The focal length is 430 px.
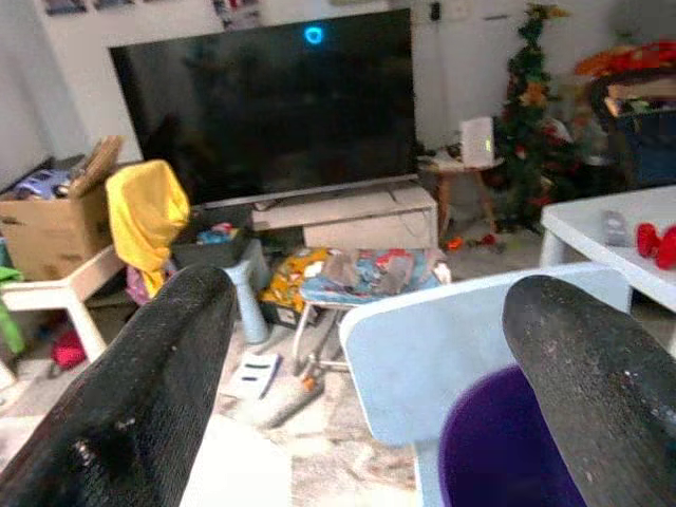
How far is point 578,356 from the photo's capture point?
0.074 metres

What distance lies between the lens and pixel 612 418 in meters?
0.065

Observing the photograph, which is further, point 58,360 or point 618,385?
point 58,360

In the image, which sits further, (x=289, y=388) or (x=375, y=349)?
(x=289, y=388)

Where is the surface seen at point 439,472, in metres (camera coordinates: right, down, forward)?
(0.071, 0.157, 0.302)

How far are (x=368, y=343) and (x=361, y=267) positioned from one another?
0.993 meters

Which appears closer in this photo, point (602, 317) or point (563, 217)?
point (602, 317)

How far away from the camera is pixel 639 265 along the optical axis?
780 millimetres

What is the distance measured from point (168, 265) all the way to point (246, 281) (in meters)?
0.254

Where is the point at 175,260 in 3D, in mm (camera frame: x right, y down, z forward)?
(-526, 30, 1381)

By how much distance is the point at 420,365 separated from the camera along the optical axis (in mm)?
489

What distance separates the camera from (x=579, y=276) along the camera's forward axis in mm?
473

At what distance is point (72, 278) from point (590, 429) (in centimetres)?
141.3

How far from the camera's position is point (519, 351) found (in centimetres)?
9.7

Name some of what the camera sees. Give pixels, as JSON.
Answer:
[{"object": "big black TV", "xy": [268, 107]}, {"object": "low white stand", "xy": [349, 217]}, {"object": "yellow cloth", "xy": [148, 212]}, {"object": "cardboard box", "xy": [59, 217]}]

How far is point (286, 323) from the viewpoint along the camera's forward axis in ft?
4.954

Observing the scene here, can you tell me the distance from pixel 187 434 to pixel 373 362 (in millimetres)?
425

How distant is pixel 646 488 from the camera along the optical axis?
61 millimetres
